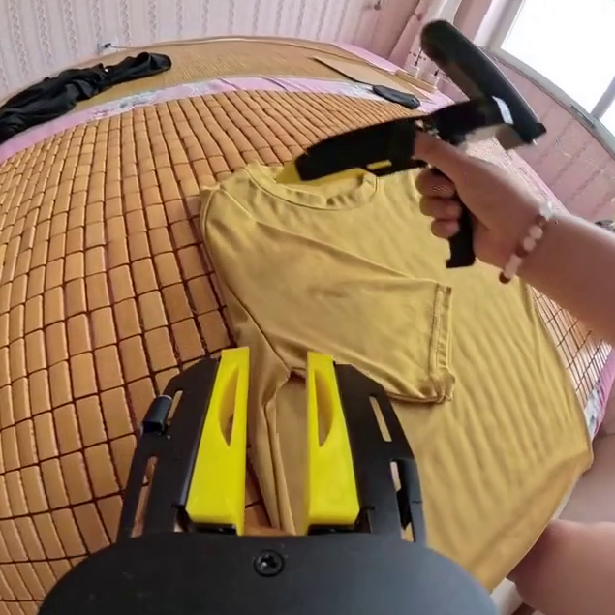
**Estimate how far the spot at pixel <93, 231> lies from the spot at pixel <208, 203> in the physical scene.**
139 millimeters

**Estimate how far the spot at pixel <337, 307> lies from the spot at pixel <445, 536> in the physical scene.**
242 millimeters

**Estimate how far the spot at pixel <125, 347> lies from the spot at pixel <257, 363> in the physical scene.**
117 millimeters

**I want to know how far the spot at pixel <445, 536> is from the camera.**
174 millimeters

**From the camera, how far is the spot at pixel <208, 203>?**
295 millimeters

